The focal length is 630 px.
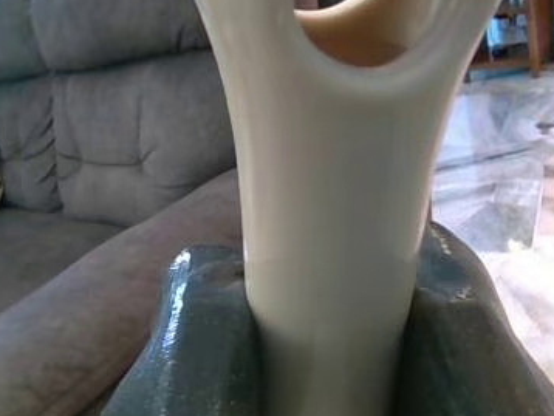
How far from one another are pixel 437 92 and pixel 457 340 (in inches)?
1.03

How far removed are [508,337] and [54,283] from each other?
2.802 feet

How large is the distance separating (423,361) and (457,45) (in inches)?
1.35

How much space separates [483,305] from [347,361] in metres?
0.017

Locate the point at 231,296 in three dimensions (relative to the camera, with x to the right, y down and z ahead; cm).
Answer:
(-0.6, 1.1, 7.7)

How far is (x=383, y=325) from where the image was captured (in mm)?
72

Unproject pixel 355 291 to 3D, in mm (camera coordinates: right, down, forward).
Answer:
(8, 9, 68)

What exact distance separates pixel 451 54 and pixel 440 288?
0.027 m

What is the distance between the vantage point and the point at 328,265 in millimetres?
66

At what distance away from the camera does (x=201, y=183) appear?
40.17 inches

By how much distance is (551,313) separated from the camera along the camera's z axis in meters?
1.292

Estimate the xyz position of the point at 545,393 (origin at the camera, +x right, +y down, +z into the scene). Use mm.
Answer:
(29, 20, 68)

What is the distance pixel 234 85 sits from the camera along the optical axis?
6.4 cm

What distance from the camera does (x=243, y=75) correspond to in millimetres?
62

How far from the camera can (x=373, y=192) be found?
0.205ft

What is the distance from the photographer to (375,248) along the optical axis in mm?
65

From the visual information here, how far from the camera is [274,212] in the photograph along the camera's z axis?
0.068 m

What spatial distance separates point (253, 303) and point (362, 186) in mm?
21
